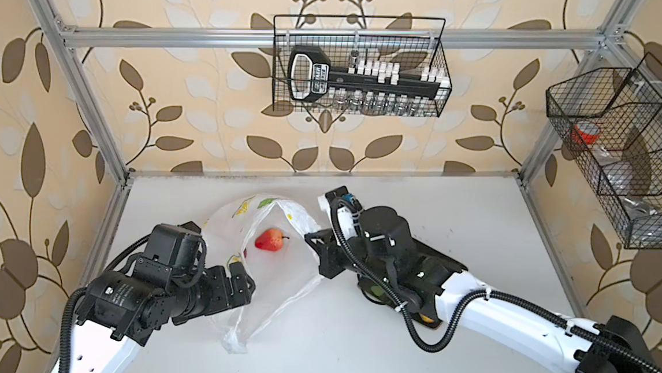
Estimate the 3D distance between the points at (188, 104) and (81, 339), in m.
0.762
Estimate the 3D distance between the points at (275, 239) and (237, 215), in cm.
13.5
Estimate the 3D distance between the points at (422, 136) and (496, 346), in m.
0.745
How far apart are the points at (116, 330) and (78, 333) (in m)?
0.044
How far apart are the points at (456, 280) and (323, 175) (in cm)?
72.6
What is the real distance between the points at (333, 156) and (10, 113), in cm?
76.8
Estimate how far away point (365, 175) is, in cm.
124.2
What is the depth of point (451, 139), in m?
1.170
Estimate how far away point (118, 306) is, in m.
0.464
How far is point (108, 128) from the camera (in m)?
1.154
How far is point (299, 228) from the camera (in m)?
0.796
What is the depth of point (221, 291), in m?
0.625
